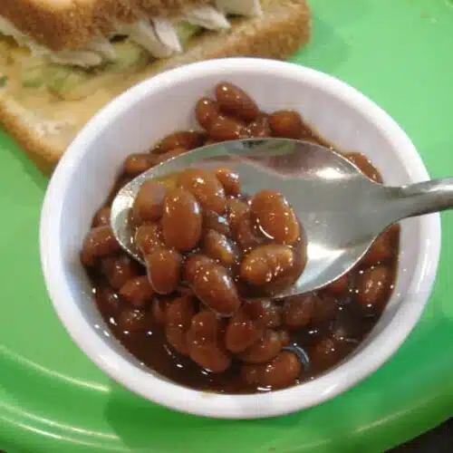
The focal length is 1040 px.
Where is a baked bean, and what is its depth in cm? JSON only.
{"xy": [181, 220], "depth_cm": 21.5}
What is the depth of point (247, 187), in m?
0.238
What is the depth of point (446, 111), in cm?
29.3
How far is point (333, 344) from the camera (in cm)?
22.9
